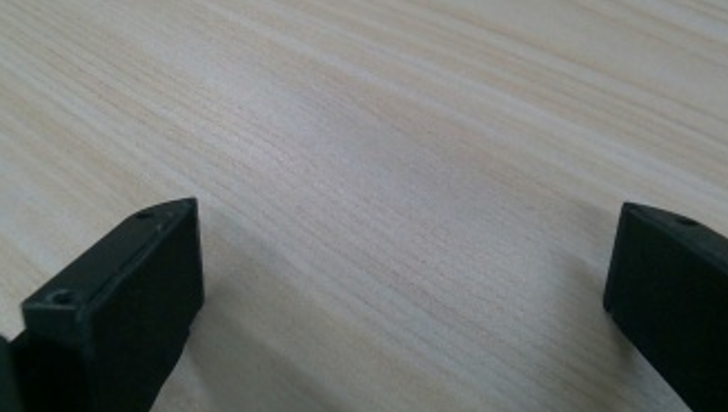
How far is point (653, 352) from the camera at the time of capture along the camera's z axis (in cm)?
7.7

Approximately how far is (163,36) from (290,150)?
54 mm

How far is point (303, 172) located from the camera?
0.117m

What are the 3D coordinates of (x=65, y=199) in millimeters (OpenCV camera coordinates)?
(-71, -2, 113)

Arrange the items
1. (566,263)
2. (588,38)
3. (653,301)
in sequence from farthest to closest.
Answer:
(588,38), (566,263), (653,301)

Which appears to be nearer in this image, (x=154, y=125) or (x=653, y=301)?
(x=653, y=301)

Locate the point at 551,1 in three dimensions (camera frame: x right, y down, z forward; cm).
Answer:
(5.6, -6.2, 14.4)

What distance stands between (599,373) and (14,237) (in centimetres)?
12.9

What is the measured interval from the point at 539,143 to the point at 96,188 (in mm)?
109

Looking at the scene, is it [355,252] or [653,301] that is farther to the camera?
[355,252]

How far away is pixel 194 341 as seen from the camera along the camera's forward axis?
0.327 ft

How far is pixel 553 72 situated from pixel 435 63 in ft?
0.106

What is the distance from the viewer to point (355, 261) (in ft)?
0.352

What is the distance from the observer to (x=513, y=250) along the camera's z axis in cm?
10.9

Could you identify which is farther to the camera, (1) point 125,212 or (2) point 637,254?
(1) point 125,212

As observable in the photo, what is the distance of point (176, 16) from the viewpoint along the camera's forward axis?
5.46 inches

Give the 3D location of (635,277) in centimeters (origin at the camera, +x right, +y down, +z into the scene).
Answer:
(4.5, 1.2, 8.1)

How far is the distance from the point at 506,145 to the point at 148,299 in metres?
0.090

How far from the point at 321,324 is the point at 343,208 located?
1.06 inches

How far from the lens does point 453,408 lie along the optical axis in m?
0.094

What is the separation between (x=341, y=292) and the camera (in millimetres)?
104

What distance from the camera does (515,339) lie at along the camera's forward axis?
0.331 feet

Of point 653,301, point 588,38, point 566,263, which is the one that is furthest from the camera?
point 588,38
